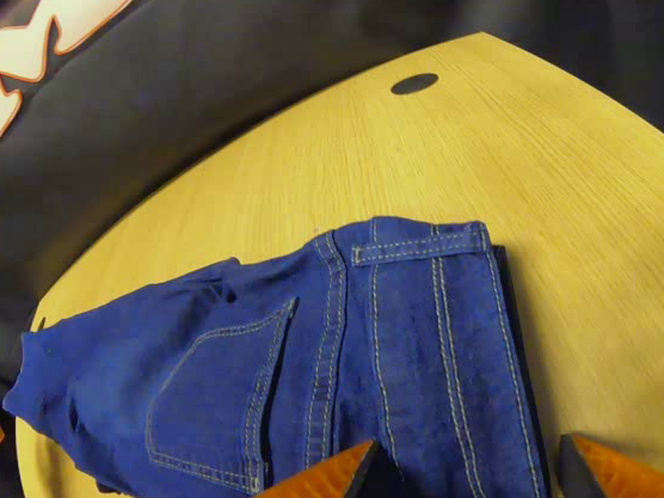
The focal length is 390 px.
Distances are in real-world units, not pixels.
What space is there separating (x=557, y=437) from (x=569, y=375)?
3.2 cm

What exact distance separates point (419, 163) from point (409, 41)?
36.5cm

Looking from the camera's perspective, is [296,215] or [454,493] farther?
[296,215]

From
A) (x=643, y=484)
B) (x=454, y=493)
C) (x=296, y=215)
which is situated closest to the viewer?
(x=643, y=484)

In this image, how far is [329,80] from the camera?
0.545m

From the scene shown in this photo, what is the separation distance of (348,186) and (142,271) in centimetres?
28.8

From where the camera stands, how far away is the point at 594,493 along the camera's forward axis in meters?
0.064

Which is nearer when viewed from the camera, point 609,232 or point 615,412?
point 615,412

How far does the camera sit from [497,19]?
0.485 metres

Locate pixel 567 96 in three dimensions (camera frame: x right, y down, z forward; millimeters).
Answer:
(194, -165, 271)

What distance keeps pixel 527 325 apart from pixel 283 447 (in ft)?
0.438

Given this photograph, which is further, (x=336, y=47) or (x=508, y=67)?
(x=336, y=47)

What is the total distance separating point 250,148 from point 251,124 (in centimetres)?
10.5

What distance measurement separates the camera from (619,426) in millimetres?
104

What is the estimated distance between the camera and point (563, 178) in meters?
0.210

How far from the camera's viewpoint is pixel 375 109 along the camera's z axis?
1.329 feet

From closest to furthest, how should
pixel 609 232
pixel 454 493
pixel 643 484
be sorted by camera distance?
pixel 643 484
pixel 454 493
pixel 609 232

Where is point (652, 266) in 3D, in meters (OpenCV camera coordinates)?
(0.154, 0.006, 0.139)

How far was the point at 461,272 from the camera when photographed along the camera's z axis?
164mm

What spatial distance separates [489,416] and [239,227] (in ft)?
0.990

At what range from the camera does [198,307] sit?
26.1 centimetres

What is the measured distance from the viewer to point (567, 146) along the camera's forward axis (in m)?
0.228

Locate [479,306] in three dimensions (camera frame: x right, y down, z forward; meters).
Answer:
(0.061, 0.027, 0.150)
